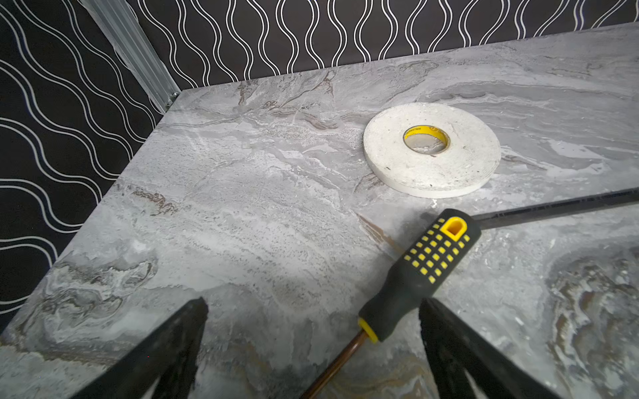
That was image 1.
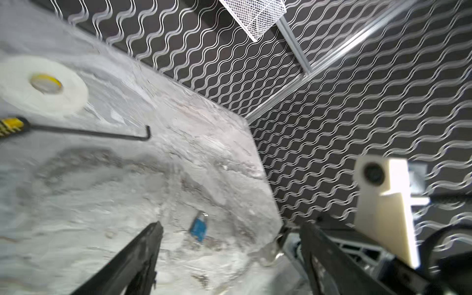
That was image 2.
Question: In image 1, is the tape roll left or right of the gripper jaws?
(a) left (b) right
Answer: (b) right

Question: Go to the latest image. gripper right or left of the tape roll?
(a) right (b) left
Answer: (a) right

